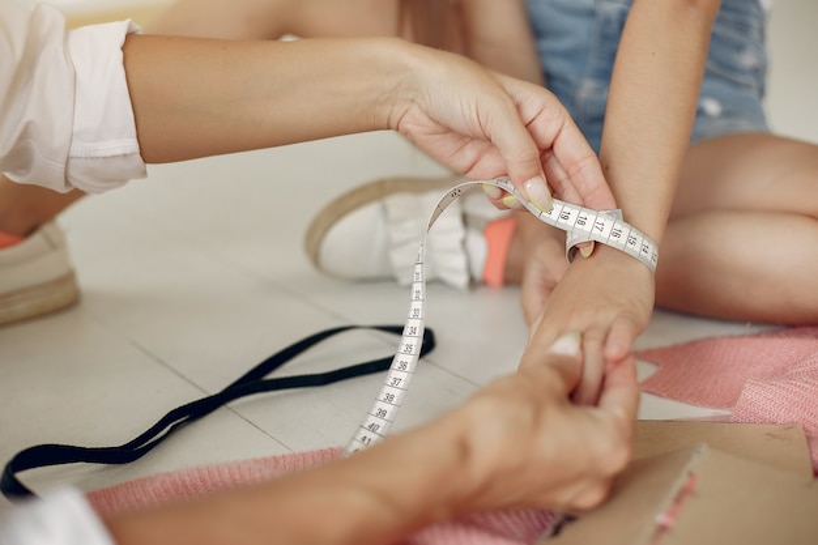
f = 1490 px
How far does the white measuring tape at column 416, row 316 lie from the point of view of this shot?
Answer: I'd say 855 millimetres.
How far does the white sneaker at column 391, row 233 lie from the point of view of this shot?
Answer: I'd say 1116 millimetres.
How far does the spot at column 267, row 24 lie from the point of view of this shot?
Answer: I'd say 1104 millimetres.
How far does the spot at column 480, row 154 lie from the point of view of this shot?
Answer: I'd say 892 millimetres.
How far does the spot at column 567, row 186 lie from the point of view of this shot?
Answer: I'd say 871 millimetres.
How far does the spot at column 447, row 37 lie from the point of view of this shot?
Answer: I'd say 1136 millimetres.
